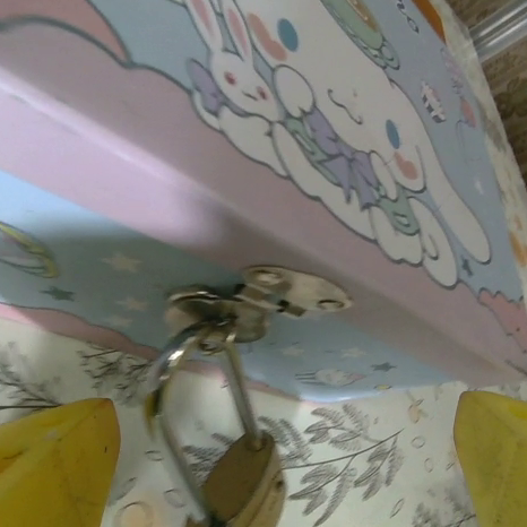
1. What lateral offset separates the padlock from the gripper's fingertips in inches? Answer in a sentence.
The horizontal offset in the image from the tool tip to the padlock is 0.4 inches to the left.
